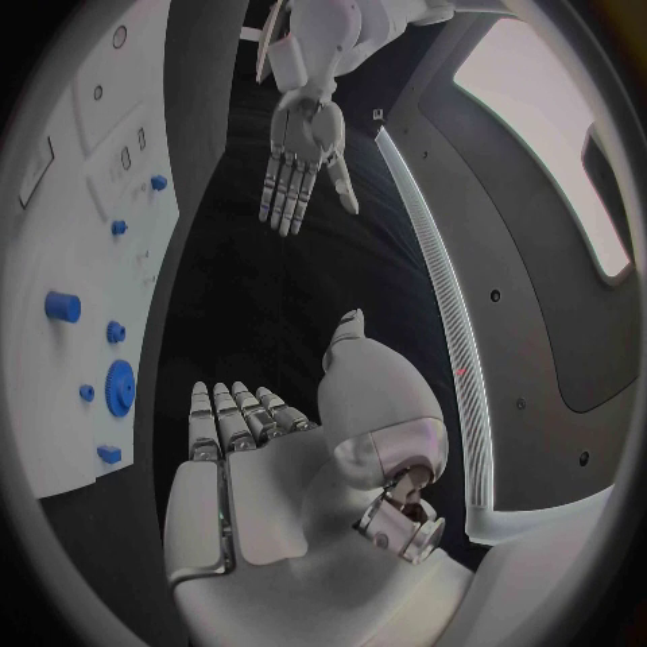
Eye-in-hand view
Operator: How much distance separates the camera from the spot at pixel 378,220? Use millimetres. Leave out the unit.
Robot: 1157
Operator: For the log: distance between the spot at pixel 419,328 and the spot at pixel 390,262? Use millimetres. Leave out the unit.
Robot: 379
Operator: Judge whether the spot at pixel 453,299 lies more than 2000 mm away from the camera. (yes/no)
Robot: no
Operator: How far away from the viewer does the spot at pixel 379,239 sit? Use millimetres. Leave out the unit.
Robot: 1091
Operator: distance camera the spot at pixel 376,240
Use millimetres. Leave out the unit.
Robot: 1075
Operator: Estimate the camera's range to the spot at pixel 390,262. Use millimetres. Leave out the unit.
Robot: 1066
Operator: Please give distance of the spot at pixel 379,239 from the spot at pixel 378,220. Use millimetres. Leave out the unit.
Robot: 159
